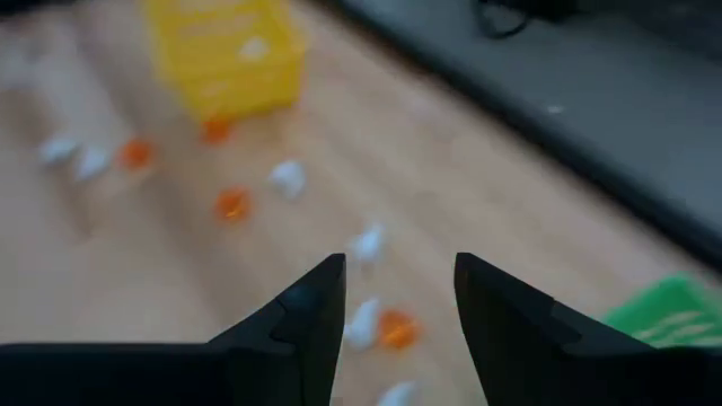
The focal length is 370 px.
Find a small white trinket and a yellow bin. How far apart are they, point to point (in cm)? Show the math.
Small white trinket: at (359, 331), depth ≈ 21.7 cm
Yellow bin: at (229, 50), depth ≈ 36.8 cm
Offset across the image ≈ 26.7 cm
Depth offset = 36.8 - 21.7 = 15.1 cm
Straight-line distance = sqrt(offset across the image^2 + depth offset^2) = sqrt(26.7^2 + 15.1^2) = 30.7 cm
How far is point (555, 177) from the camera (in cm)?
29.8
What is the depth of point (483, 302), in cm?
8.5
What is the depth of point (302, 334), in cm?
6.1
